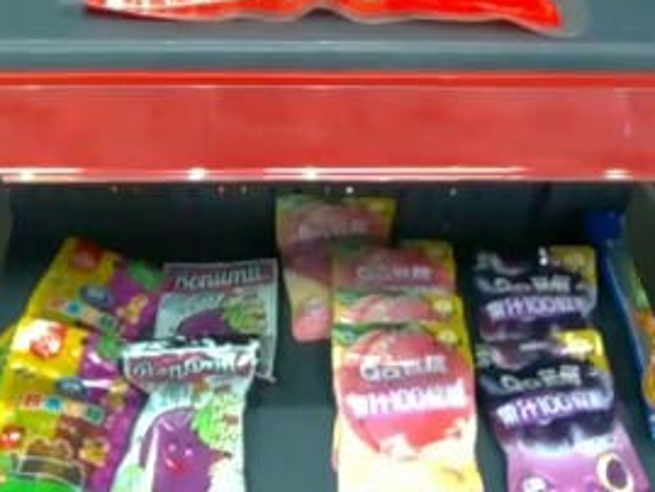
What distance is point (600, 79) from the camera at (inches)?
11.7 in.
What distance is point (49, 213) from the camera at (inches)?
28.8 in.
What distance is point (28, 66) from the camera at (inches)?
10.8 in.
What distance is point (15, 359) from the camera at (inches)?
25.1 in.
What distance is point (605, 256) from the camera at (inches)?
29.5 in.
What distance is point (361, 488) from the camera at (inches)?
23.9 in.
